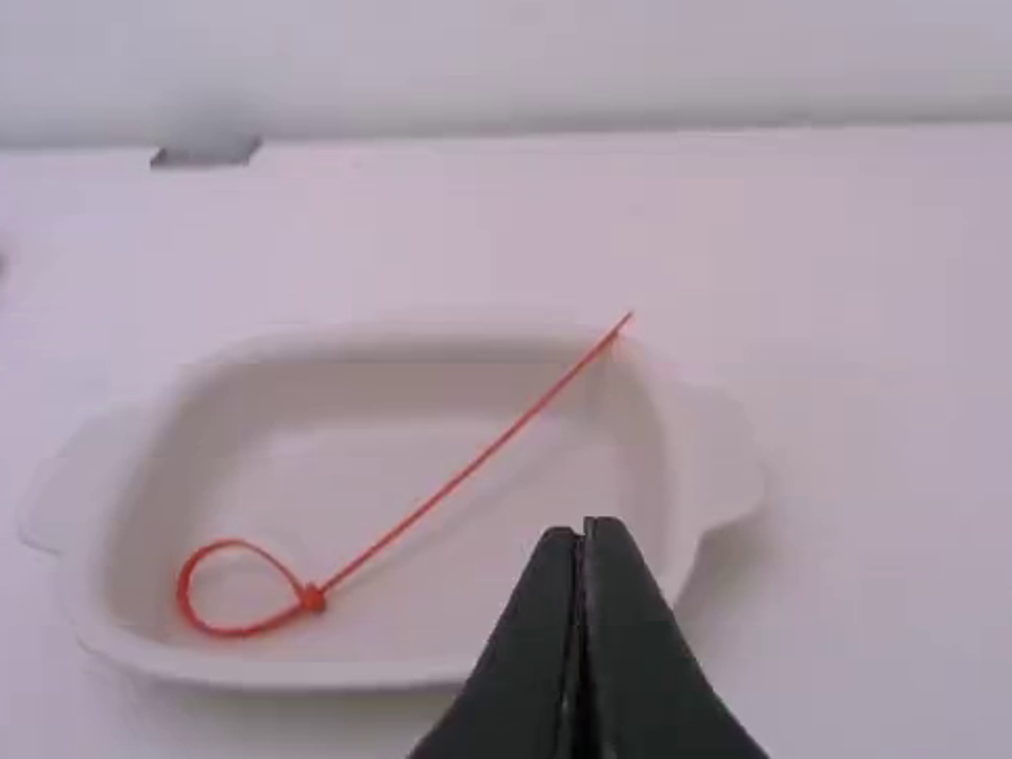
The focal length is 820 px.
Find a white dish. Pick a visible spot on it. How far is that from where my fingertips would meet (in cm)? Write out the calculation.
Where the fingertips would meet: pixel (585, 567), depth ≈ 9.5 cm
White dish: pixel (291, 446), depth ≈ 33.0 cm
Forward = object depth - fingertip depth = 33.0 - 9.5 = 23.5 cm
Right of the fingertips ≈ -11.7 cm
Down from the fingertips ≈ 3.8 cm
Straight-line distance = √(forward² + right² + down²) = √(23.5² + (-11.7)² + 3.8²) = 26.5 cm
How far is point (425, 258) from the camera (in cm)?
44.2
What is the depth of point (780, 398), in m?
0.352
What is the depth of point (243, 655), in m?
0.260
